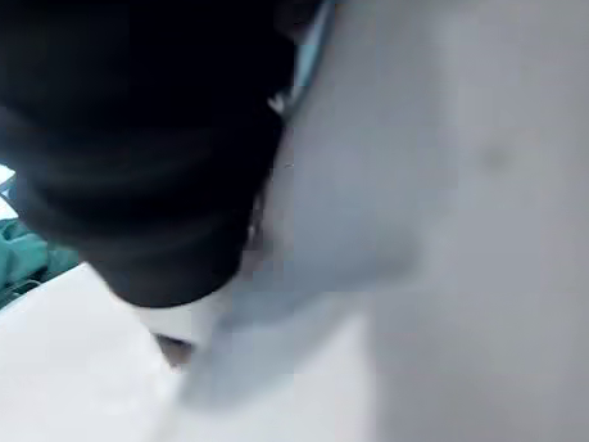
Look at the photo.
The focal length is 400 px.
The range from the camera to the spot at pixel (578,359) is 4 in.
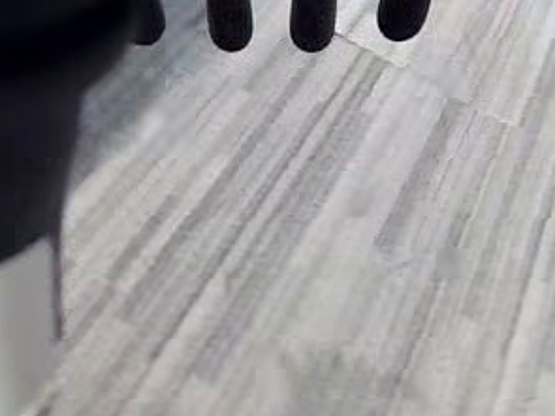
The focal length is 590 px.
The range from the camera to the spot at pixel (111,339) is 21 in.
